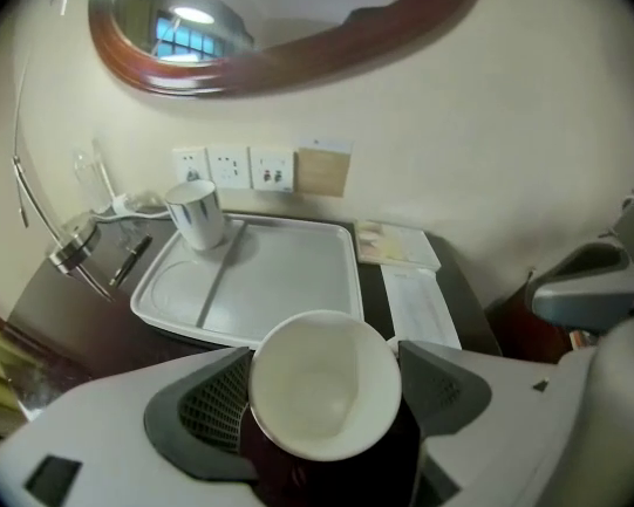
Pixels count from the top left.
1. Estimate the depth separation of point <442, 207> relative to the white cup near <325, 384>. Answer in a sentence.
The depth of point <442, 207> exceeds that of the white cup near <325, 384> by 28.5 cm.
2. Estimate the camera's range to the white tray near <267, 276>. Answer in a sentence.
The white tray near <267, 276> appears at a camera distance of 25.9 cm.
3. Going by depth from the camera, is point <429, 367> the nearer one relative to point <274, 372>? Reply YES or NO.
YES
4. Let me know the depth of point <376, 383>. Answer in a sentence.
The range from the camera to point <376, 383> is 8.1 cm.
